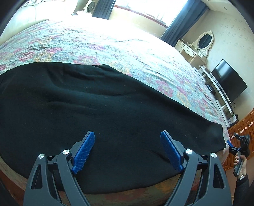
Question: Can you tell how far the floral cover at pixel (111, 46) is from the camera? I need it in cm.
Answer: 34.8

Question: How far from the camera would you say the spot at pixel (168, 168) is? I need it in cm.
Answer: 12.8

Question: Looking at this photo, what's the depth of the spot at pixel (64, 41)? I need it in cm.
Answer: 26.9

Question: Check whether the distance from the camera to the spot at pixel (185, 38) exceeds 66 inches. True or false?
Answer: True

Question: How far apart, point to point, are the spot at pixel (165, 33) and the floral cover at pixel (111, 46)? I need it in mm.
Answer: 2923

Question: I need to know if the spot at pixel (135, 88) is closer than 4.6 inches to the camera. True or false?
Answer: False

